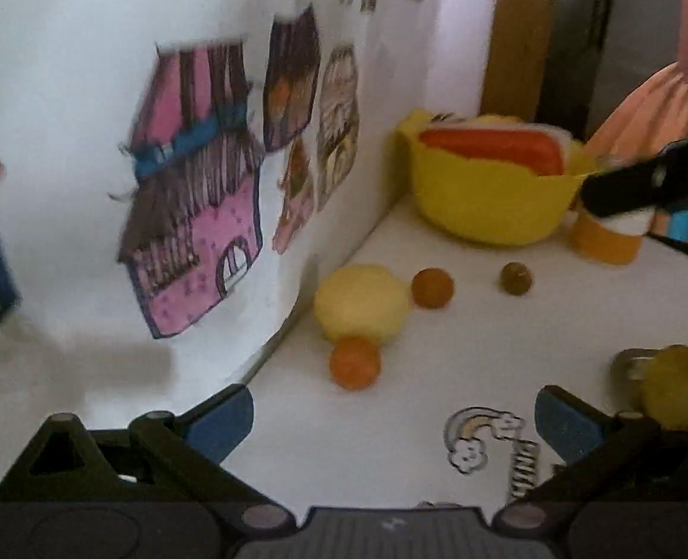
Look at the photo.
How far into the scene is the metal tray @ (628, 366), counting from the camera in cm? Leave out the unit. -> 27.0
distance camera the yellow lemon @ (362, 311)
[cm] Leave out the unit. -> 26.9
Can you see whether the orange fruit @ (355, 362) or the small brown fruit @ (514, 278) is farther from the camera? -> small brown fruit
